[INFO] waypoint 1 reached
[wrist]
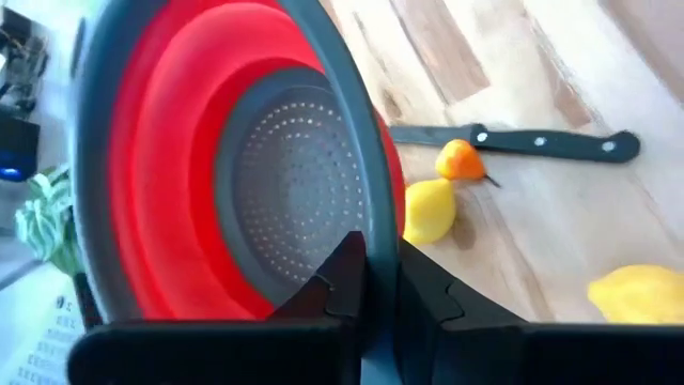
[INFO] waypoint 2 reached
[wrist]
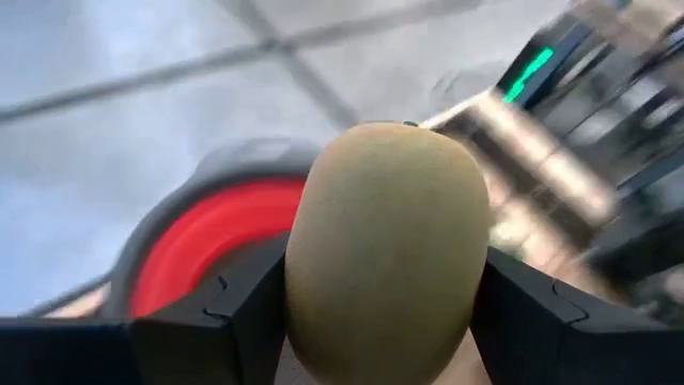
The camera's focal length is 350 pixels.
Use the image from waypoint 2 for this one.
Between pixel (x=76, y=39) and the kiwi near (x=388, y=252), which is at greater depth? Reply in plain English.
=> Pixel (x=76, y=39).
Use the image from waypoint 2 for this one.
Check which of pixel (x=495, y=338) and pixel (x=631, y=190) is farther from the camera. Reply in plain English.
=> Pixel (x=631, y=190) is further away.
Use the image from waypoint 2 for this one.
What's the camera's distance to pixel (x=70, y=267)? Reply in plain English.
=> Estimated at 114.4 cm.
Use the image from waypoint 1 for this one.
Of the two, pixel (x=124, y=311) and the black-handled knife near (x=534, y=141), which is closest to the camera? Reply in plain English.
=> Closer: pixel (x=124, y=311)
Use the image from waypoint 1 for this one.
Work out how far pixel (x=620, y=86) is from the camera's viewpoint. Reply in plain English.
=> It's roughly 23.4 cm from the lens.
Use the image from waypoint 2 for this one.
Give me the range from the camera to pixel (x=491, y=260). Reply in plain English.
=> Looks like 8.7 cm.
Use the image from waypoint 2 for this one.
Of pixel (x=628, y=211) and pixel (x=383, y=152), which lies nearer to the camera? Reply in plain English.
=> Pixel (x=383, y=152) is closer to the camera.
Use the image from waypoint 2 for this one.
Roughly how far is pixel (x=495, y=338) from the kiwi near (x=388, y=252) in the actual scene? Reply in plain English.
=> Best guess: 3.7 cm.
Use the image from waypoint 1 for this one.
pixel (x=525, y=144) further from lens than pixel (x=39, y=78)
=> no
